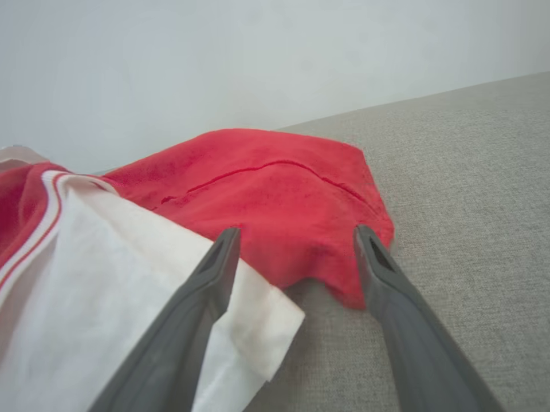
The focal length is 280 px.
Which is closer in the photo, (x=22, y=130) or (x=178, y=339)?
(x=178, y=339)

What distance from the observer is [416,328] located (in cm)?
6.4

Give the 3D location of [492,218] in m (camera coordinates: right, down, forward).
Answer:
(0.138, 0.007, 0.161)

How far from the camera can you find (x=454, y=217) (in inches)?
6.72

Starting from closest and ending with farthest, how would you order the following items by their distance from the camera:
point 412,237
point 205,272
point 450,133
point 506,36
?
point 205,272, point 412,237, point 450,133, point 506,36

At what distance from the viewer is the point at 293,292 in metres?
0.169

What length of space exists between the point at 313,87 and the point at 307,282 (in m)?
0.481

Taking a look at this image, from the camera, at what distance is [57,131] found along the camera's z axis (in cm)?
70.3

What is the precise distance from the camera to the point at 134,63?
59.2 centimetres

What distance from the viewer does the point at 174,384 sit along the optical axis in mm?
61

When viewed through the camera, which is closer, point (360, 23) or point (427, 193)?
point (427, 193)

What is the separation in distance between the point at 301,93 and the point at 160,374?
22.69 inches

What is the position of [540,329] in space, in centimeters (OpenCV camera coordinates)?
(12.3, 5.7, 10.9)

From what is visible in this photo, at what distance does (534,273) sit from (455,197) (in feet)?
0.233

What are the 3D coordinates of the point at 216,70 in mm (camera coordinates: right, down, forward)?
(-110, -262, 573)

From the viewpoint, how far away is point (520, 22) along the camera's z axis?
438 millimetres

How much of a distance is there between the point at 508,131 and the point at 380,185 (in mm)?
133

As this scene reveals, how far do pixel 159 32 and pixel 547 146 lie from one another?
0.618m

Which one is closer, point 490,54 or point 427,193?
point 427,193

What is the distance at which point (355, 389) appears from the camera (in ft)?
0.394

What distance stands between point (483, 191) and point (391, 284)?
0.154 meters

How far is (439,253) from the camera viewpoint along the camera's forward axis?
0.509 feet

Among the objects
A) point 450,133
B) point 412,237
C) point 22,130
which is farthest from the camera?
point 22,130
